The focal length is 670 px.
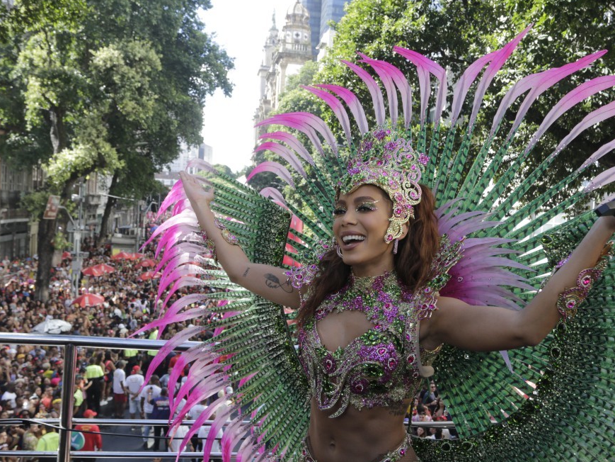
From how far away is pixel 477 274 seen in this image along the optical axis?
7.63 feet

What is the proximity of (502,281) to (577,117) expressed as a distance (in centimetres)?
750

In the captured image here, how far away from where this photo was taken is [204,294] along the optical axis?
3017 mm

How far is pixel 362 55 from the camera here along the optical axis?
106 inches

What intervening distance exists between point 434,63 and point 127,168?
23618 mm

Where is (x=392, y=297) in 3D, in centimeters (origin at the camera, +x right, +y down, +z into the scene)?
(27, 21, 214)

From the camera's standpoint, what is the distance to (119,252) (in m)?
34.2

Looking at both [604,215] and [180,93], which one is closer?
[604,215]

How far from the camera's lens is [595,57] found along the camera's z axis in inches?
82.9

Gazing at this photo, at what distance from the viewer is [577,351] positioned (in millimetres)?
2005

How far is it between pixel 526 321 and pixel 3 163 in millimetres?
36299

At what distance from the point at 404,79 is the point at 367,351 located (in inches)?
45.0

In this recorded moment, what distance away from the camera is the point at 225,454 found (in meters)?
2.87

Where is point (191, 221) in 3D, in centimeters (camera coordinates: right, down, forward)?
(-50, -4, 298)

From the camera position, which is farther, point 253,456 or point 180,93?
point 180,93

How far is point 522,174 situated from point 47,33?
1809cm

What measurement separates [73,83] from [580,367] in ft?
68.7

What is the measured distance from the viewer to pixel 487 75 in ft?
7.62

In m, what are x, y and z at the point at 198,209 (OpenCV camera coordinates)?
(-0.43, -0.09, 2.74)

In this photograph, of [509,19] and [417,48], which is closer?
[509,19]

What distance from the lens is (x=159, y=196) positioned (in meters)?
37.9

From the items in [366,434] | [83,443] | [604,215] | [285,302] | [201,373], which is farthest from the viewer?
[83,443]

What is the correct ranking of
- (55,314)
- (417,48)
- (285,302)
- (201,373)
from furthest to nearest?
(55,314) > (417,48) > (201,373) > (285,302)
